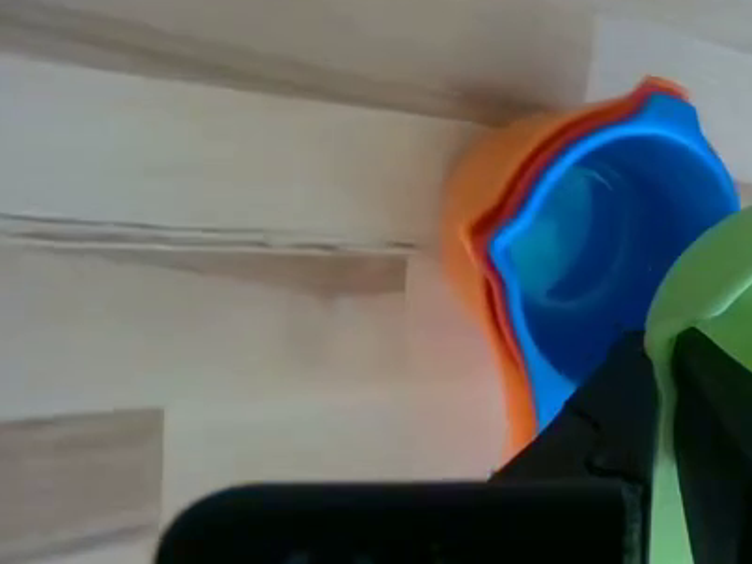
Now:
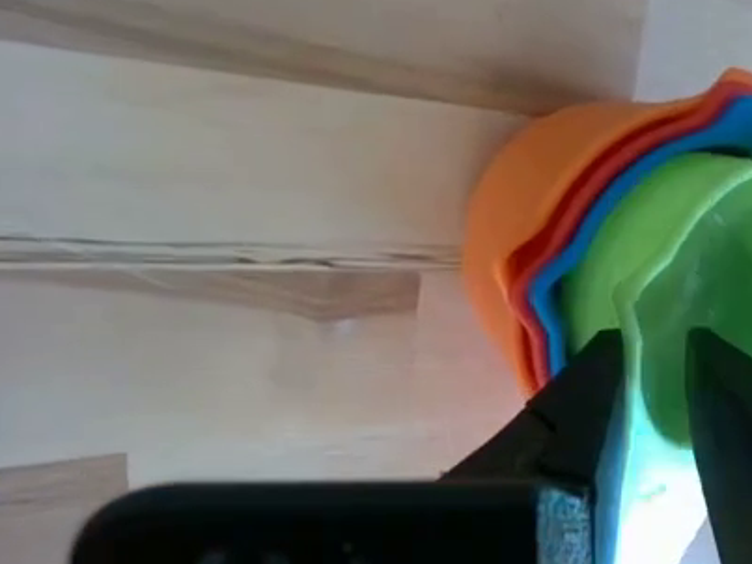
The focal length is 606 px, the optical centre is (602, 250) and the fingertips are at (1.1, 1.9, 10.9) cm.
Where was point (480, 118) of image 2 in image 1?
[451, 128]
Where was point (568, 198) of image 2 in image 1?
[517, 176]
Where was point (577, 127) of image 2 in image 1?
[528, 129]
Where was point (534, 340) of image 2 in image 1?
[496, 290]
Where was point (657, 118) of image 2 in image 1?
[588, 113]
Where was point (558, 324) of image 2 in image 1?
[514, 274]
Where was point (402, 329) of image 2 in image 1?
[392, 306]
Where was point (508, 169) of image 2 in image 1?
[473, 166]
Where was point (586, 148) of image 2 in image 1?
[531, 140]
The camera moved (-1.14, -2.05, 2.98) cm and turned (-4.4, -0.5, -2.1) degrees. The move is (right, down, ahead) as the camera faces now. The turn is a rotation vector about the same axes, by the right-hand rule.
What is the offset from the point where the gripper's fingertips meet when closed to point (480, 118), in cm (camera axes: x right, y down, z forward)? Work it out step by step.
Match in image 1: (451, 128)
Lens distortion: small
Without the rotation = (451, 128) rotated by (4.4, 0.5, 2.1) degrees = (459, 74)
Disparity in y = 74 - 118 = -44 px
Pixels from centre = 74 - 250 = -176 px
Depth = (focal length × move down - pixels from centre × move ahead) / disparity = (606 × (-2.05) - (-176) × 2.98) / (-44) = (-1242.3 - (-524.48)) / (-44) = -717.82 / (-44) = 16.3 cm
Right of the camera = (x - centre x) × depth / focal length = (480 - 602) × 16.3 / 606 = -3.3 cm
Down from the camera = (y - centre y) × depth / focal length = (118 - 250) × 16.3 / 606 = -3.6 cm
From the fingertips = (right, down, depth) - fingertips = (-3.3, -3.6, 16.3) - (1.1, 1.9, 10.9) = (-4.4, -5.5, 5.4) cm
Would closing now pinch that exact spot? no
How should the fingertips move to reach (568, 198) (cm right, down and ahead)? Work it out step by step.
Match in image 1: (517, 176)
Lens distortion: small
Without the rotation = (517, 176) rotated by (4.4, 0.5, 2.1) degrees = (525, 125)
Disparity in y = 125 - 198 = -73 px
Pixels from centre = 125 - 250 = -125 px
Depth = (focal length × move down - pixels from centre × move ahead) / disparity = (606 × (-2.05) - (-125) × 2.98) / (-73) = (-1242.3 - (-372.5)) / (-73) = -869.8 / (-73) = 11.9 cm
Right of the camera = (x - centre x) × depth / focal length = (568 - 602) × 11.9 / 606 = -0.7 cm
Down from the camera = (y - centre y) × depth / focal length = (198 - 250) × 11.9 / 606 = -1.0 cm
From the fingertips = (right, down, depth) - fingertips = (-0.7, -1.0, 11.9) - (1.1, 1.9, 10.9) = (-1.8, -2.9, 1.0) cm
Would closing now pinch that exact spot? no
